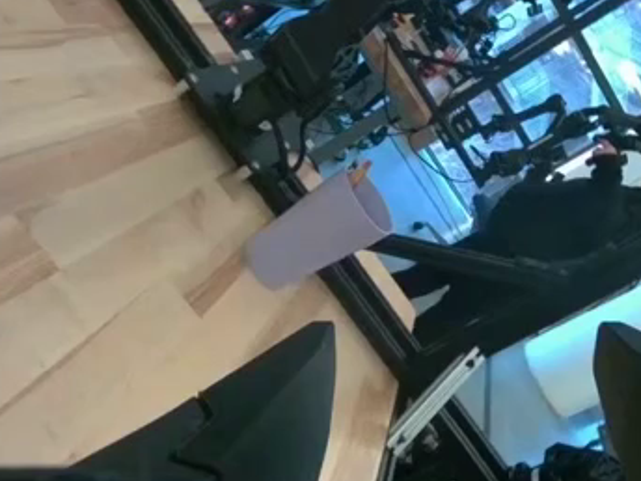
distance camera to the spot at pixel 444,204 = 336.4 centimetres.
the spot at pixel 45,302 observed depth = 39.9 centimetres.
the spot at pixel 261,258 / the spot at pixel 47,332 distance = 23.8 centimetres.
the spot at pixel 425,51 distance to camera = 223.3 centimetres.
the spot at pixel 47,332 distance from lens = 38.9 centimetres.
viewer distance to the spot at pixel 353,6 = 55.4 centimetres.
range the spot at pixel 306,224 to the spot at pixel 45,302 = 23.4 centimetres.
depth reading for the spot at pixel 306,224 = 56.8 centimetres.
